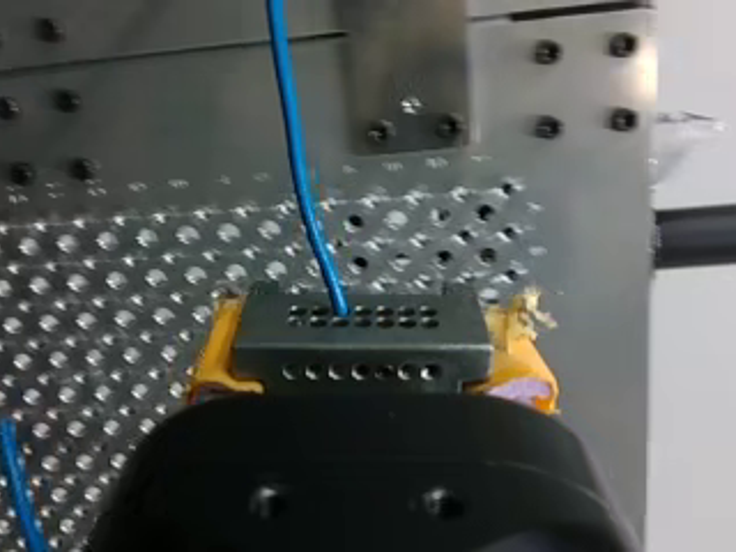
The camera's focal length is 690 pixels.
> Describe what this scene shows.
A dark grey rectangular block with rows of round holes sits between the yellow-orange fingers of a gripper, and a blue wire runs down to one of its holes. Behind it is a metal surface with many small perforations, along with plain metal plates fastened with dark bolts. Part of another blue wire is visible at the lower left.
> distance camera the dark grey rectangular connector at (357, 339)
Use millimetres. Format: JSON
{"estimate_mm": 120}
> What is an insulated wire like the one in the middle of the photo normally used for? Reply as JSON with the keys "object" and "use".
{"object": "insulated wire", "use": "carrying electrical power or signals"}
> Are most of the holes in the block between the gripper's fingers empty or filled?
Most of the holes are empty.
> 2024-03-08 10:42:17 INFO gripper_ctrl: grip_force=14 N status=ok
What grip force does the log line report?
14 N
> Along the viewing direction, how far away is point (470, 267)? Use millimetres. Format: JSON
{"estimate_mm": 319}
